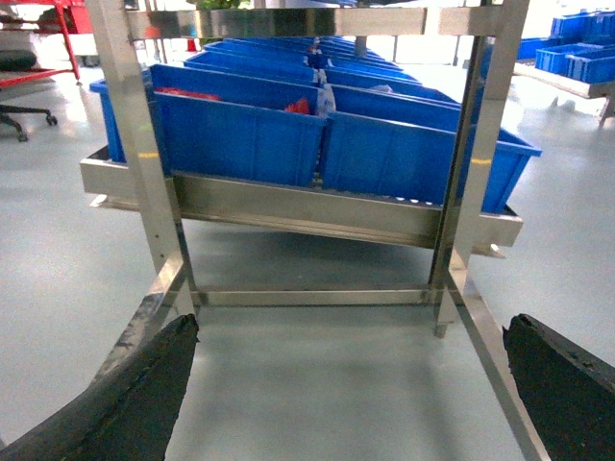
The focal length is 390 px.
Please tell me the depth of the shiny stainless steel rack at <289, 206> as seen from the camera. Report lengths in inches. 34.1 in
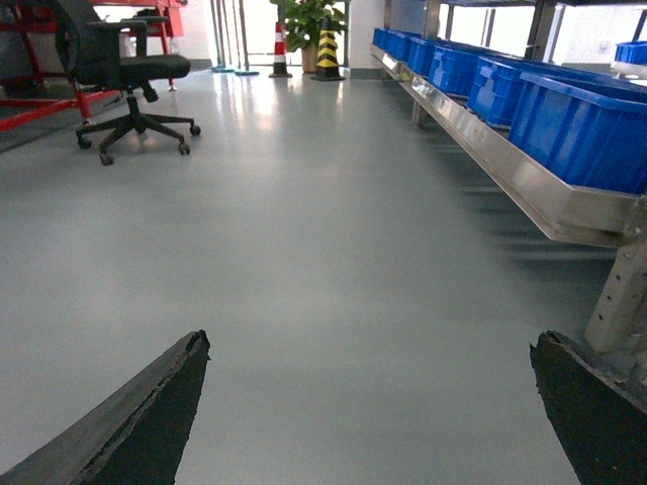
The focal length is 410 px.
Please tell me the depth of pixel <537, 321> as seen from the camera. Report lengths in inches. 39.1 in
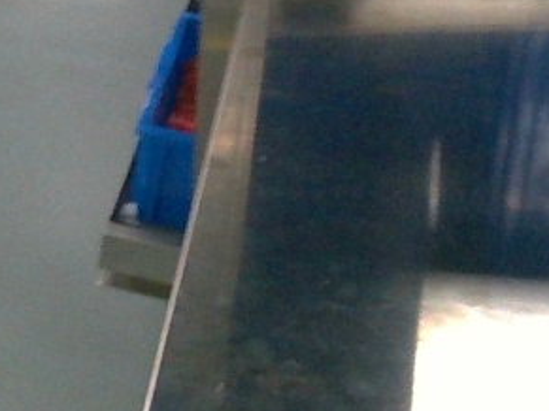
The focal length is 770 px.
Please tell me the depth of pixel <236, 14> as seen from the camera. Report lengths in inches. 29.1 in
